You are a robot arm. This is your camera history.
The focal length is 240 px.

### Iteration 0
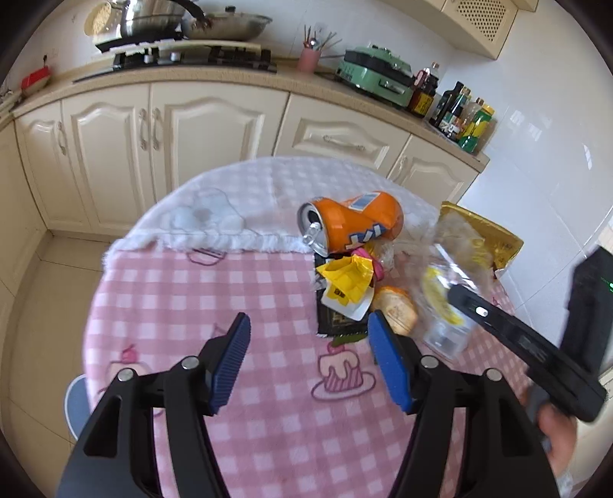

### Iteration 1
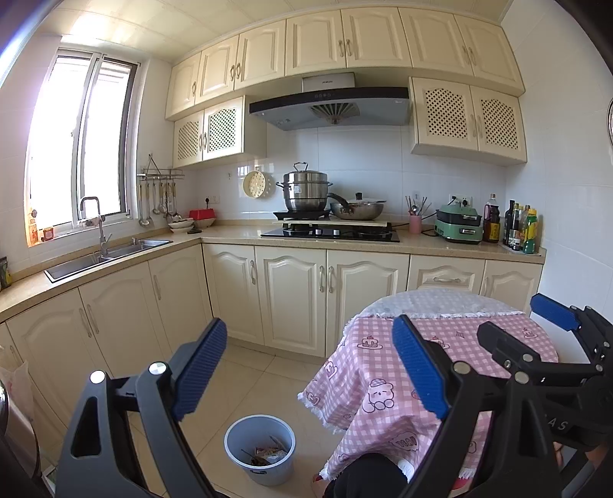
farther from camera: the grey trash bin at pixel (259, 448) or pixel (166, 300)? Pixel (166, 300).
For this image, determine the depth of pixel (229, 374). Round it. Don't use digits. One hundred twenty-seven centimetres.
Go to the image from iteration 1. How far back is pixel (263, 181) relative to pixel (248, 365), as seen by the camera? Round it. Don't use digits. Thirty-eight centimetres.
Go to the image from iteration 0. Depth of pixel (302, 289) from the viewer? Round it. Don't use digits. Twenty centimetres.
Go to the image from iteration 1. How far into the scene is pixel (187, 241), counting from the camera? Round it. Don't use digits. One hundred twenty-nine centimetres.
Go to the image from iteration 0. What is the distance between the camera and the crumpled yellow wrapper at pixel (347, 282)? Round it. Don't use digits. Eighteen centimetres.
